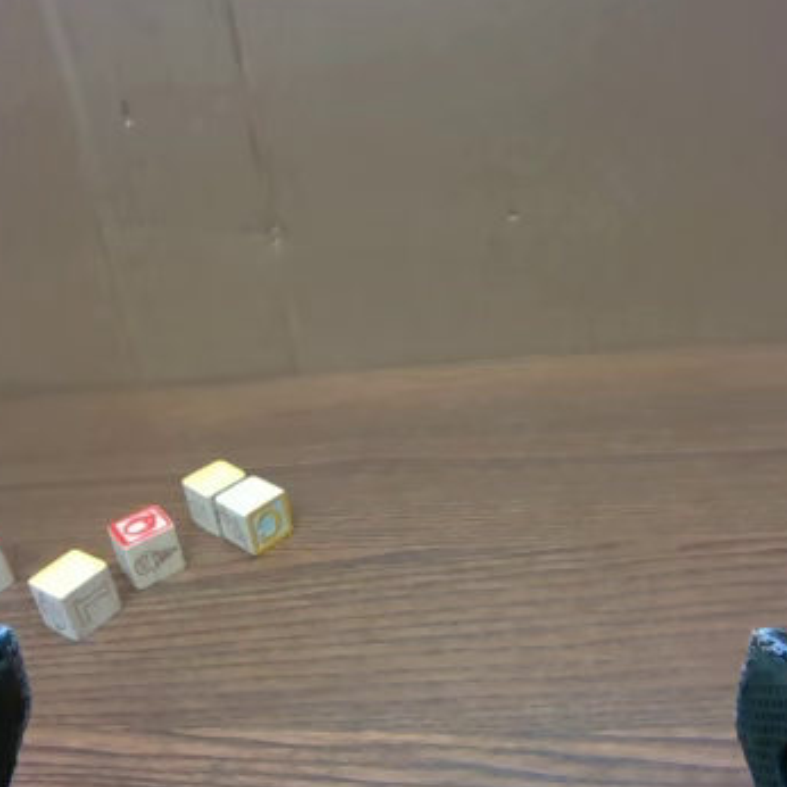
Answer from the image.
If a vertical crop line were drawn between the pale block seen at column 255, row 512 and the yellow block seen at column 73, row 569, which side, left or right, should you keep to retain the pale block seen at column 255, row 512? Right.
Someone who gets it wrong says the pale block seen at column 255, row 512 is on which side of the gripper in the camera view, left or right? Right.
